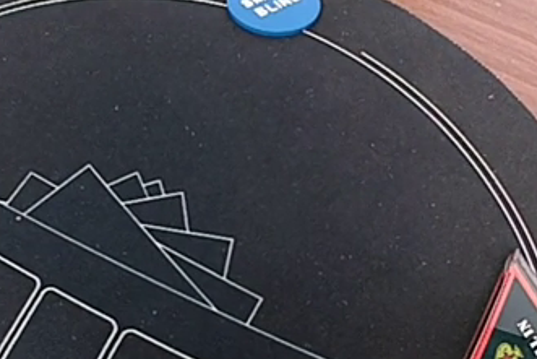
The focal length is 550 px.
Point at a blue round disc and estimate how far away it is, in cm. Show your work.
Location: (270, 4)
Edge pixels: (227, 4), (320, 4)
Apparent size = 320 - 227 = 93 px
Physical size ≈ 4.8 cm
Depth = focal length × physical size / apparent size = 550 × 4.8 / 93 = 28.4 cm
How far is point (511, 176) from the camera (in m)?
0.236
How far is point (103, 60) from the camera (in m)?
0.249
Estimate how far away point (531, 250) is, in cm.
21.9
